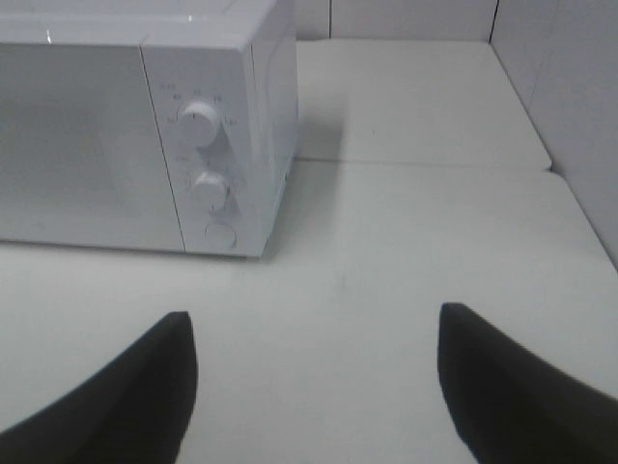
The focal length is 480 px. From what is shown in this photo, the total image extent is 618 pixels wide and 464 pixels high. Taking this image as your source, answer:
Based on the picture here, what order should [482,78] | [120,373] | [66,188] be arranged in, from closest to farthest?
[120,373] → [66,188] → [482,78]

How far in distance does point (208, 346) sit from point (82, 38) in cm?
30.5

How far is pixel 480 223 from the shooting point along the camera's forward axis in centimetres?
63.1

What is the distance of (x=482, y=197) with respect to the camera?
0.678m

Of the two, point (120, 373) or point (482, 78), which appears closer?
point (120, 373)

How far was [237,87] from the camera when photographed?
436 millimetres

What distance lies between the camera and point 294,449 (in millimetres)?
390

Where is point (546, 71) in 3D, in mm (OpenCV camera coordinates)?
(380, -230, 784)

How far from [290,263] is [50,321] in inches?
10.03

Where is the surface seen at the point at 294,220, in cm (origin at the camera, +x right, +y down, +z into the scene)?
(-2.0, 0.9, 62.9)

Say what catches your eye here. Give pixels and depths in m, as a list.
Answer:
- tiled wall (570, 96): 0.691 m

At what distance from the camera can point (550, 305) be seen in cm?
52.2

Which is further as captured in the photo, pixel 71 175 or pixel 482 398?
pixel 71 175

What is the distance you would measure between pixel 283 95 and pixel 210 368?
336 mm

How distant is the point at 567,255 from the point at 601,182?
0.320 ft

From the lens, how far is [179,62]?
1.407ft

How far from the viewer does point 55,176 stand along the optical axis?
0.517m

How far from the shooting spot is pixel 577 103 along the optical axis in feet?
2.183
